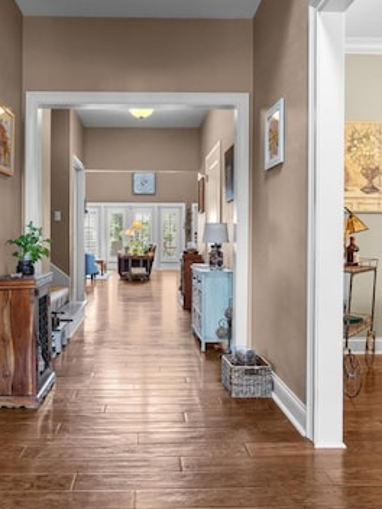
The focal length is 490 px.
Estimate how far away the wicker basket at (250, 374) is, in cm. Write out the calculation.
Endpoints: (220, 374), (273, 374)
Actual span ≈ 34.7 cm
Span in the image = 273 - 220 = 53 px
Depth = focal length · actual span / span in the image = 490 · 34.7 / 53 = 320.8 cm
